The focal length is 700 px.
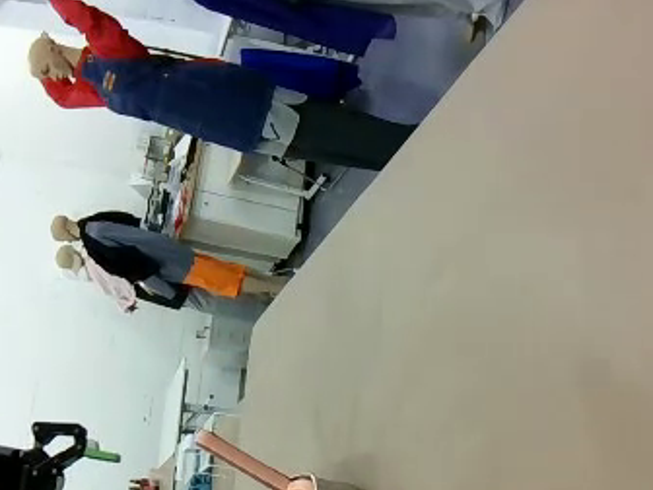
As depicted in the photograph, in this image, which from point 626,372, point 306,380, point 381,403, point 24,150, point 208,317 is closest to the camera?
point 626,372

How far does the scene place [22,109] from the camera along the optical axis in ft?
14.11

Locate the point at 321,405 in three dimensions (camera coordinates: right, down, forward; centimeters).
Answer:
(-0.6, 19.7, 85.4)

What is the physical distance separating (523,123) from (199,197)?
3755 mm

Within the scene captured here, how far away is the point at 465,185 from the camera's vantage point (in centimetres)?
60.0

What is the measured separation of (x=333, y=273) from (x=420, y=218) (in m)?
0.26

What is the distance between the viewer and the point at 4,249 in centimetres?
466.1

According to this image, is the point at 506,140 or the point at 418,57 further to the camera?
the point at 418,57

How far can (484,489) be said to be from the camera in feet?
1.51

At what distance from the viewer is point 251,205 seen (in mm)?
4242

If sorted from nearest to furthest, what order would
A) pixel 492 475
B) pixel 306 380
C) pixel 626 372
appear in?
pixel 626 372 < pixel 492 475 < pixel 306 380

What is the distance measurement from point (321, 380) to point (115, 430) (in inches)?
170.16

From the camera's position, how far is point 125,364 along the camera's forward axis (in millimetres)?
4845

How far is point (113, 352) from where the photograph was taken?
4825 millimetres

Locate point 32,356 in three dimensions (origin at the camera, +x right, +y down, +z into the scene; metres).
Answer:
(-2.060, 0.744, 4.596)

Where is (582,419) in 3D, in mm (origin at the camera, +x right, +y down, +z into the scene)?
(150, 98, 385)

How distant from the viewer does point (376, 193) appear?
0.83 metres

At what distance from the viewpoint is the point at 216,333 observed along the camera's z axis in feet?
16.77

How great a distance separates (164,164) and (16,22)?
1340mm

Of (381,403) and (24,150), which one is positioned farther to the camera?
(24,150)

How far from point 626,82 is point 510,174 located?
5.52 inches

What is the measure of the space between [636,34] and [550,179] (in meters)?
0.12

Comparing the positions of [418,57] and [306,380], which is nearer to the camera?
[306,380]
